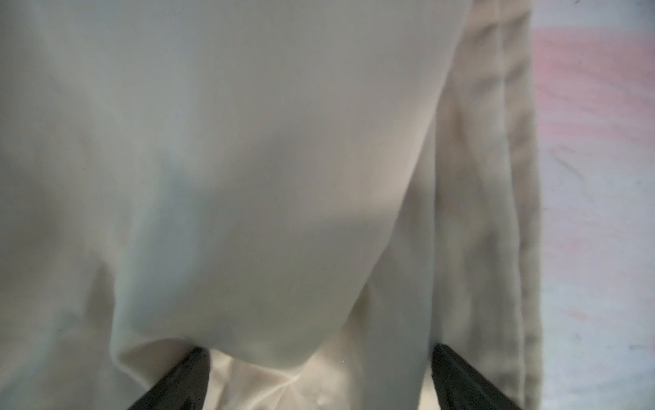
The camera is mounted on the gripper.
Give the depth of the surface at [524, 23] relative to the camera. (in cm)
7 cm

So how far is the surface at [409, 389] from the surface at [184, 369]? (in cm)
8 cm

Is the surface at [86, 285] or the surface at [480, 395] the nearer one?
the surface at [480, 395]

